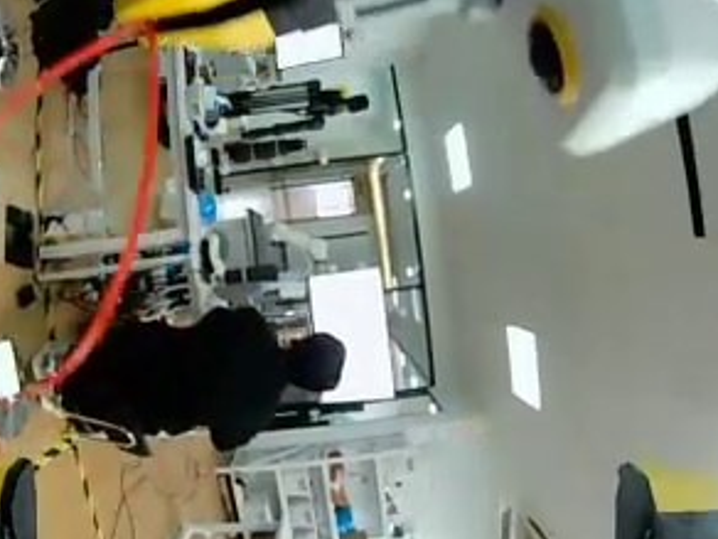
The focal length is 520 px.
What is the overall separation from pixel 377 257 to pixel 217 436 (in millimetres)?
4313

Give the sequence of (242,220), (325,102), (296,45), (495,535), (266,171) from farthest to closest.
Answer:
(266,171)
(495,535)
(325,102)
(242,220)
(296,45)

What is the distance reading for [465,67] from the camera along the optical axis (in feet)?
13.770

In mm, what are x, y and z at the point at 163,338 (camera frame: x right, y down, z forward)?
(-640, 232, 1613)

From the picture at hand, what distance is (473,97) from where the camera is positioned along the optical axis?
4.194 m

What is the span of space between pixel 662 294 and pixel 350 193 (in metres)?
4.255

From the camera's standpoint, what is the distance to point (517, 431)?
13.217 ft

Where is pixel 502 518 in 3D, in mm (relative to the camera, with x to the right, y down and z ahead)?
(1343, 2285, 4259)

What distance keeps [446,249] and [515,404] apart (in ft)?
7.107

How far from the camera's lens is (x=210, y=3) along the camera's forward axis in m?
0.137

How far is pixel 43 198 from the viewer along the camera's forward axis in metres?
2.020

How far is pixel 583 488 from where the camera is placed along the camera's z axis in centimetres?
281.5

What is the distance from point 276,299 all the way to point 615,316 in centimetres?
198.8

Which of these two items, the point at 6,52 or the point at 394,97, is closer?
the point at 6,52

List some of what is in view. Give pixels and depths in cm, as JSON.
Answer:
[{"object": "tape", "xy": [99, 491], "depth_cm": 214.1}]

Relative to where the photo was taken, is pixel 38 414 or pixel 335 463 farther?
pixel 335 463

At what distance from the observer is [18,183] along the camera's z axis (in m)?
1.805

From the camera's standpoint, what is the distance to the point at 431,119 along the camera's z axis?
565.8cm
